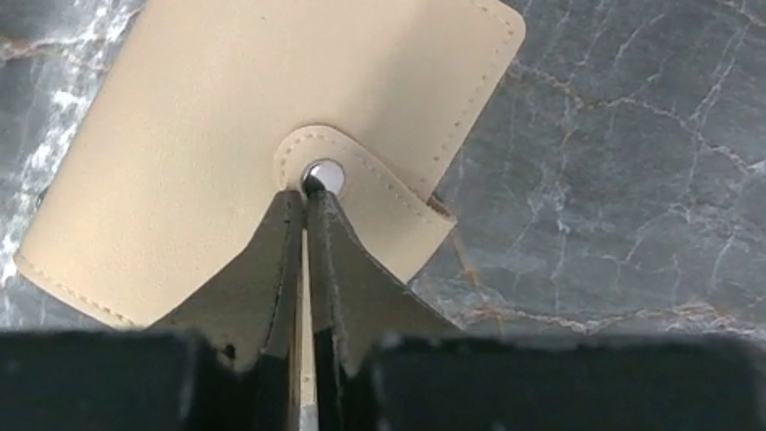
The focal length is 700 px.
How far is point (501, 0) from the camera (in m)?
0.163
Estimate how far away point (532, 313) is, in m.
0.173
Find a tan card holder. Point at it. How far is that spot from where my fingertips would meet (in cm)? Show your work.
Where the fingertips would meet: pixel (307, 207), depth: about 14.9 cm
Tan card holder: pixel (314, 50), depth: about 15.2 cm
Ahead = object depth - fingertip depth = 15.2 - 14.9 = 0.3 cm
Right of the fingertips: about 0.1 cm
Down from the fingertips: about -3.4 cm
Distance = sqrt(ahead^2 + right^2 + down^2) = sqrt(0.3^2 + 0.1^2 + (-3.4)^2) = 3.4 cm
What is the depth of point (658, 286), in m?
0.173
